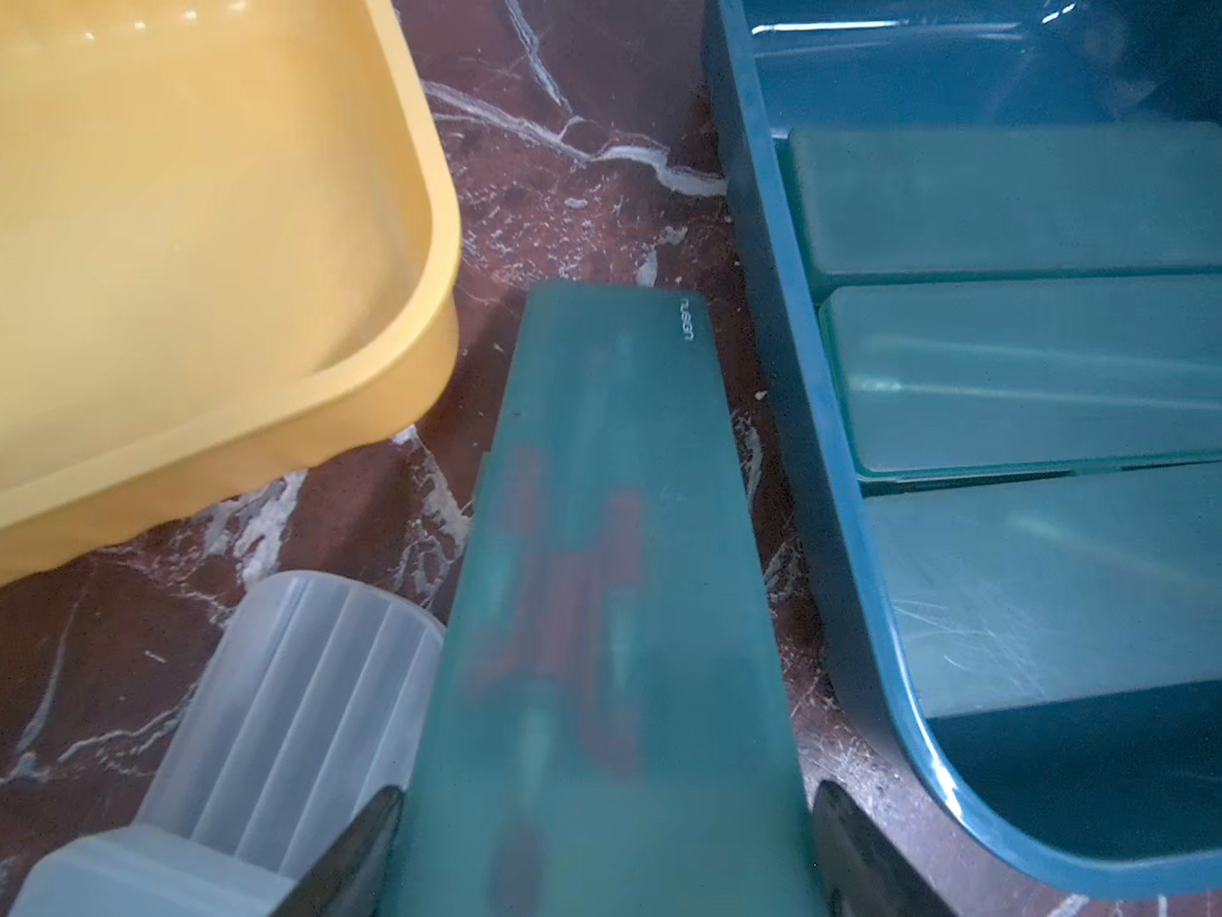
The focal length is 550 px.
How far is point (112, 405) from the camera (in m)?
0.210
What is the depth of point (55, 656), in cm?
19.2
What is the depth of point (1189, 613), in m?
0.185
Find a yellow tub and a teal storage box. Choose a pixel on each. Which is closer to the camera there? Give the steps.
Yellow tub: at (140, 224), depth ≈ 22.9 cm
Teal storage box: at (1050, 375), depth ≈ 20.7 cm
Compare the depths: 20.7 < 22.9
Answer: teal storage box
